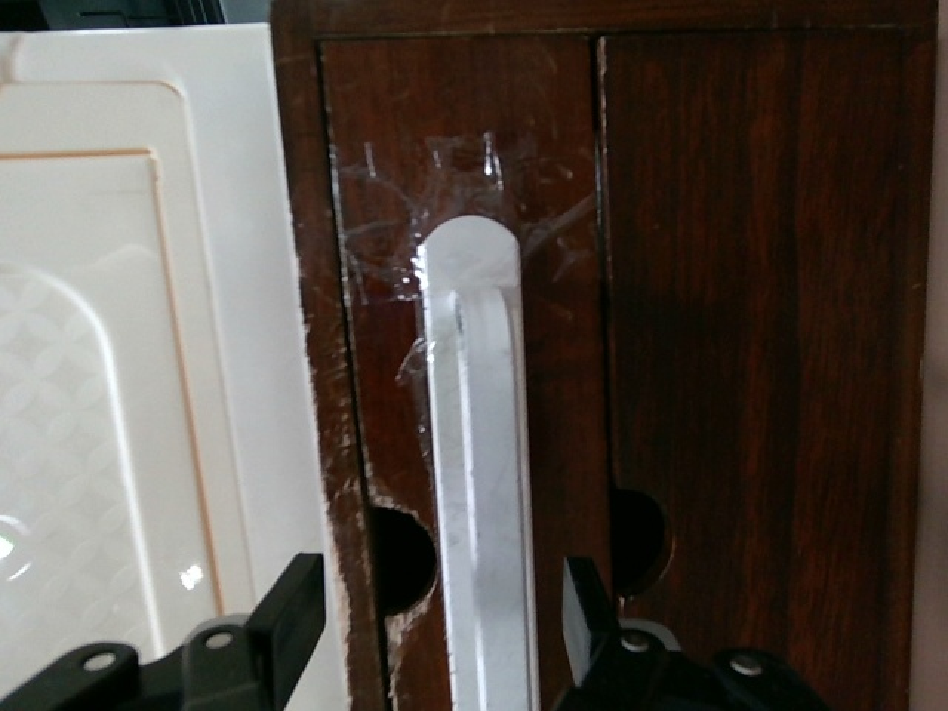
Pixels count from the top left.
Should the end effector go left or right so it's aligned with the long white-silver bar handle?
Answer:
right
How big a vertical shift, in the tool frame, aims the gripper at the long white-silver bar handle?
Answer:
19 mm up
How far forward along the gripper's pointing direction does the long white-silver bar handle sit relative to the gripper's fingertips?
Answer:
7 mm
